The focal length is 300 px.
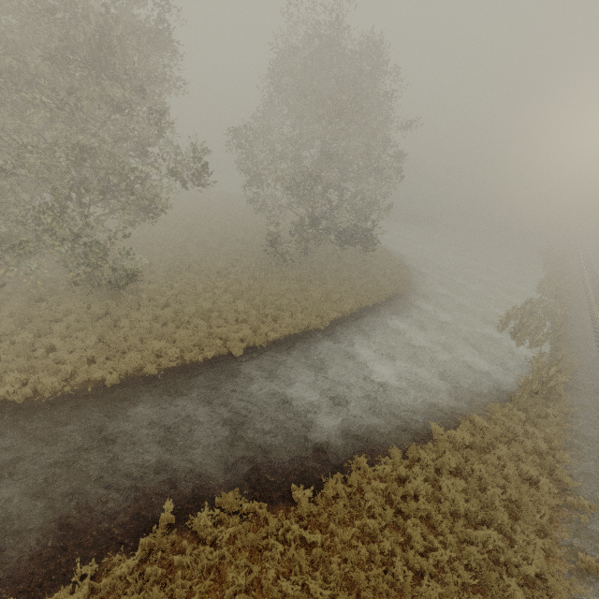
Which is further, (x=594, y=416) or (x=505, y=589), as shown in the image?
(x=594, y=416)

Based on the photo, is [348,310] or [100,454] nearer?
[100,454]

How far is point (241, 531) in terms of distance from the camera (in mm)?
8023

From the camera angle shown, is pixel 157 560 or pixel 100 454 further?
pixel 100 454

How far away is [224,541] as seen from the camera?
782cm

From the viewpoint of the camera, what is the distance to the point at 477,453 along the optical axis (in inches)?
445

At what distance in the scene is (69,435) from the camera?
9.82 meters

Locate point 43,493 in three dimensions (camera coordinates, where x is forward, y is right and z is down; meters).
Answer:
(8.23, -7.04, 5.34)

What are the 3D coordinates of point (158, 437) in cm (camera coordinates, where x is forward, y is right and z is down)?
(1026, -482, 473)

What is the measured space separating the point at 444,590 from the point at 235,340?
1156cm

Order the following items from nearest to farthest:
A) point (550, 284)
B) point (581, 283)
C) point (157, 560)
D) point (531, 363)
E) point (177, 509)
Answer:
point (157, 560)
point (177, 509)
point (531, 363)
point (550, 284)
point (581, 283)

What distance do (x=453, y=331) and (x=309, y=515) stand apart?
16514mm

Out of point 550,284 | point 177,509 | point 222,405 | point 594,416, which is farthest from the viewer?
point 550,284

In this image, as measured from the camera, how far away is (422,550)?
8.15 metres

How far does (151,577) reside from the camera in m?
6.68

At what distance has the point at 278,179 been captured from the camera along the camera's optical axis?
23.0 meters

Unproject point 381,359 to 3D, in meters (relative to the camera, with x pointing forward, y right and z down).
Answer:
(16.45, 4.50, 3.32)

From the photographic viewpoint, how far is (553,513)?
9.77m

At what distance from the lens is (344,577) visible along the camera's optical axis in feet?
24.8

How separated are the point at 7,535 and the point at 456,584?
11.2 meters

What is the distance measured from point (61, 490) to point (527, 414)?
17.7 metres
